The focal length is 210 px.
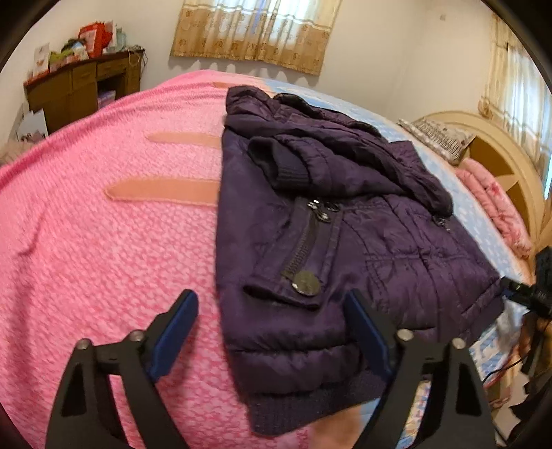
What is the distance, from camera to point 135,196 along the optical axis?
0.156 m

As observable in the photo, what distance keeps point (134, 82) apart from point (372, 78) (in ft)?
7.912

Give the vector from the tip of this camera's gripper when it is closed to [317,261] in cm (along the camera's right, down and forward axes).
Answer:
(3.0, -1.8, 0.2)

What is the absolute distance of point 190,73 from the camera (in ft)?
2.217

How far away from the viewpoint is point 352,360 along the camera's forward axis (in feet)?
0.317

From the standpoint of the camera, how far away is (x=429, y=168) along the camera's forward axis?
0.564 meters

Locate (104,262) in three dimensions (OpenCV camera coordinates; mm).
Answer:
(-115, 19, 112)

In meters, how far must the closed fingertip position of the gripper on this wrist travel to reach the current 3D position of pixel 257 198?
0.074

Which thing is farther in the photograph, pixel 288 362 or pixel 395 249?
pixel 395 249

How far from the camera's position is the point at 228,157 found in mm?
206

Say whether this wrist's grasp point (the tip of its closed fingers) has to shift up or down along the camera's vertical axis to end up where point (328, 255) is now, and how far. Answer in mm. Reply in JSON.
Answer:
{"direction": "up", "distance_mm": 21}

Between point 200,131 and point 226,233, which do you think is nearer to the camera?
point 226,233

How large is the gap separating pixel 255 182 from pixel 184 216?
0.067m

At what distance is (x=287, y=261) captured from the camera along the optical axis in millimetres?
128

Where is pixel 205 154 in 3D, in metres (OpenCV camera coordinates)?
(-0.075, -0.091, 0.223)

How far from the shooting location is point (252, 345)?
0.312 ft

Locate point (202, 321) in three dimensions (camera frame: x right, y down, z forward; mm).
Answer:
(-40, 51, 113)

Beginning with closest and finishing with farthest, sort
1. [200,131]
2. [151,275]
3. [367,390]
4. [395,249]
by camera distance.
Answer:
1. [367,390]
2. [151,275]
3. [395,249]
4. [200,131]

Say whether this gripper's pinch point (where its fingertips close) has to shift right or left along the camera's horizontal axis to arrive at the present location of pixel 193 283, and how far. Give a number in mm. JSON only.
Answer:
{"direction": "left", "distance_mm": 49}

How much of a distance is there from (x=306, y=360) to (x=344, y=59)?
244.2 centimetres

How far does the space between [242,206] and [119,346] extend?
125 millimetres

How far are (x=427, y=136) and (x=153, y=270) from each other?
5.984 ft

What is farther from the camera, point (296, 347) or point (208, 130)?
point (208, 130)

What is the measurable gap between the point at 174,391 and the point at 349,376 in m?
0.098

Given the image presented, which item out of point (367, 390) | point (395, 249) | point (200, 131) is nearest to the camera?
point (367, 390)

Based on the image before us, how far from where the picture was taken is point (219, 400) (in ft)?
0.281

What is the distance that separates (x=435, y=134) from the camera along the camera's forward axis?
111.6 cm
